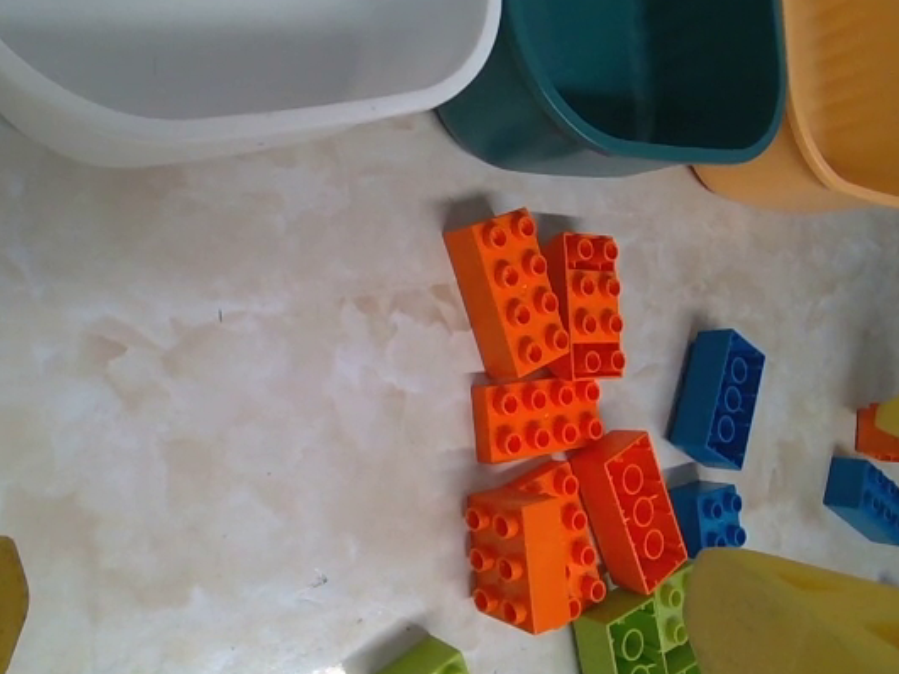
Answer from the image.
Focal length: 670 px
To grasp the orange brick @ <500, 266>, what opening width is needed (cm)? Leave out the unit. 3.5
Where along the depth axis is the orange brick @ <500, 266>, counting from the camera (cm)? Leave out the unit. 26.2
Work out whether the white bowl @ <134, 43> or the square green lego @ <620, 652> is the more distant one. square green lego
